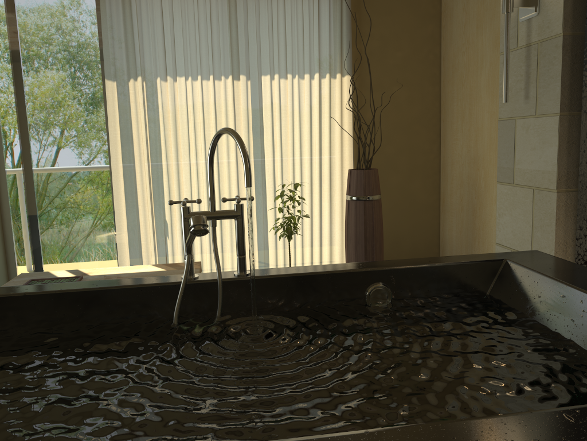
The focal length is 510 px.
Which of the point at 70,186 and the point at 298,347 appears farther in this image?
the point at 70,186

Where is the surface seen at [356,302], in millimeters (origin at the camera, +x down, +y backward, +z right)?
(289, -1641, 205)

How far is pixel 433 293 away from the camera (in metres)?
1.67

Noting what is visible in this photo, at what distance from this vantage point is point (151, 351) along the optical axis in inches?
51.8

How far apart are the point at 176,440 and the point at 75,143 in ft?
10.6

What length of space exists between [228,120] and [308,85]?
634 mm

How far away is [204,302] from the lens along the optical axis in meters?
1.57

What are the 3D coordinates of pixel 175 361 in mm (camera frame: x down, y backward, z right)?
(367, -1256, -293)

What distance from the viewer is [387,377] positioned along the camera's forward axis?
3.69 ft

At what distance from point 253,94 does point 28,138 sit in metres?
1.65

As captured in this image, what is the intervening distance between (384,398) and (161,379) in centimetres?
50

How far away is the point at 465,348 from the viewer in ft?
4.20

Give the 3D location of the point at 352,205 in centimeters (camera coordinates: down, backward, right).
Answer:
(-4, -312, 36)

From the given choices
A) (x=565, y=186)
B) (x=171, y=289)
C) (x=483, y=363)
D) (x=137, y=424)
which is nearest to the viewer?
(x=137, y=424)

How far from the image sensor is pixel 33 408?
105cm

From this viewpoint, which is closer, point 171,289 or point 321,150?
point 171,289

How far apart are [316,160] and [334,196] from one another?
0.98 feet

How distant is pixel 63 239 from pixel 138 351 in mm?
2787

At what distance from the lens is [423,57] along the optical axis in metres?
3.81

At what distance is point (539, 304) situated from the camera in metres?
1.46

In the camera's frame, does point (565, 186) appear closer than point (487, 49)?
Yes

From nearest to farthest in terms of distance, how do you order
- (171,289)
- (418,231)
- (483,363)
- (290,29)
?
(483,363), (171,289), (290,29), (418,231)

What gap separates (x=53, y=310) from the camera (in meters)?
1.51
